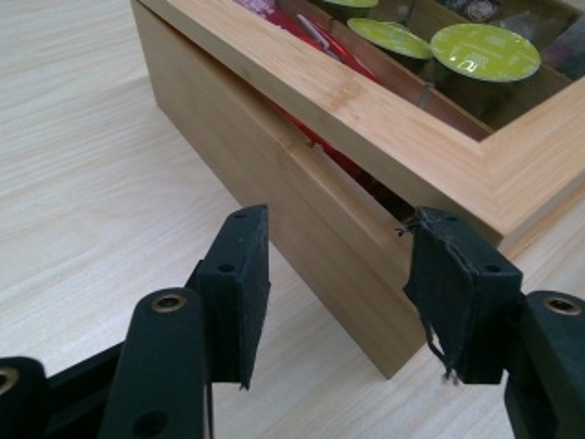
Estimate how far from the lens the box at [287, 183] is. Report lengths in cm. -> Its depth is about 16.7 cm.
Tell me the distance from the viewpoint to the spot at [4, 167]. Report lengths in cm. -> I'd estimate 23.8 cm.
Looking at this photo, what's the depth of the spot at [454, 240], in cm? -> Somewhere near 8.1 cm.
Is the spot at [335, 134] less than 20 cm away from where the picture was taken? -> yes
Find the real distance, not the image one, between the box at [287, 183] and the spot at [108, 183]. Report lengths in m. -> About 0.125 m apart.
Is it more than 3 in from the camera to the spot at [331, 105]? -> yes
